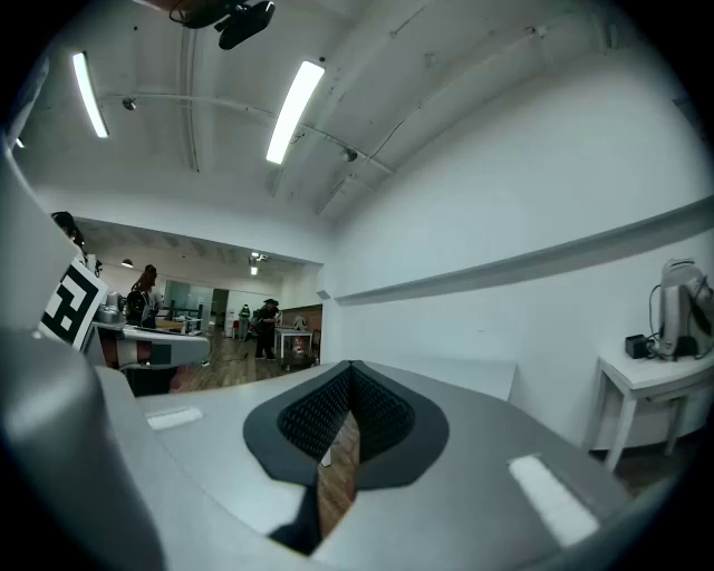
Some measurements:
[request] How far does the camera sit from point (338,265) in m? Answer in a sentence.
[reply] Looking through the camera, point (338,265) is about 2.86 meters away.
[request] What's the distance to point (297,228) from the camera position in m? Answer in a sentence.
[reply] The picture puts point (297,228) at a depth of 2.78 meters.
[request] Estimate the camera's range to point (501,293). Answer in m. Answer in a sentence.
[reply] From the lens, point (501,293) is about 1.00 meters away.
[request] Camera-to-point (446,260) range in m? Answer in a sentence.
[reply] In camera coordinates, point (446,260) has a depth of 1.27 meters.
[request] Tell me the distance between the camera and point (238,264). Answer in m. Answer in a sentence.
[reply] The depth at point (238,264) is 5.31 meters.
